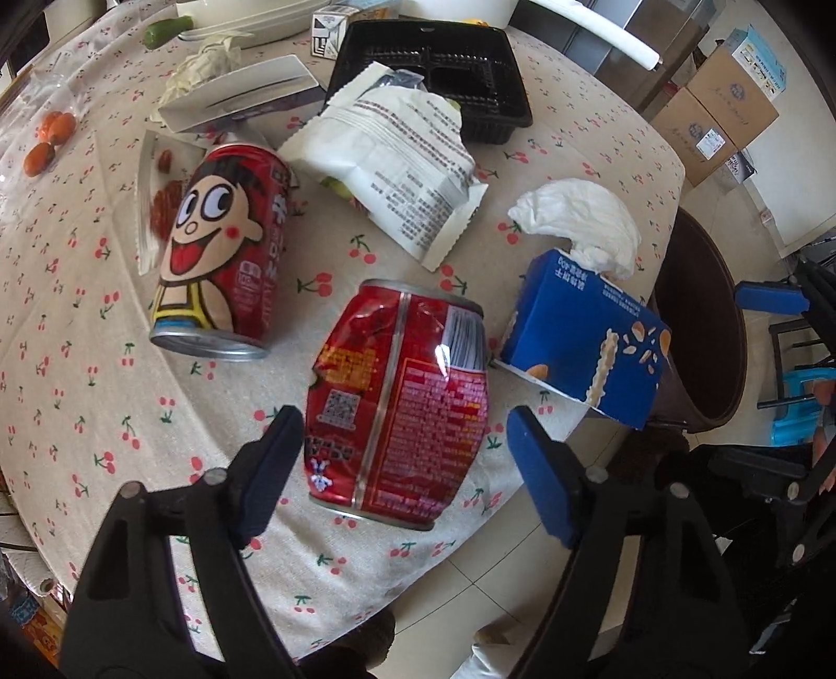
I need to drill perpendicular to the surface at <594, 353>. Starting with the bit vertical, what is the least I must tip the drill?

Approx. 14°

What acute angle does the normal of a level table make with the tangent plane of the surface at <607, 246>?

Approx. 80°

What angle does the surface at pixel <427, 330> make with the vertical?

Approx. 54°

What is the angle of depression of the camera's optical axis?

Approx. 73°

